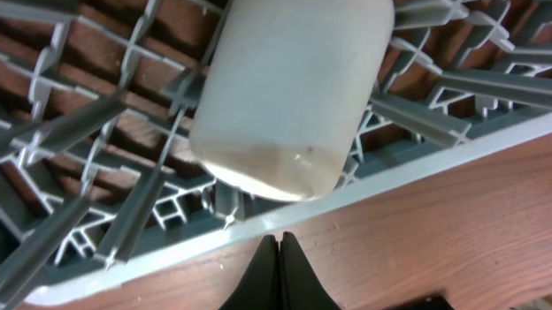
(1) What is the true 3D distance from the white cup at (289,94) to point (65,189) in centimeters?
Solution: 18.7
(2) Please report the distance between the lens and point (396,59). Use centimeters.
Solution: 19.2
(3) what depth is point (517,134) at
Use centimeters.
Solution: 20.7
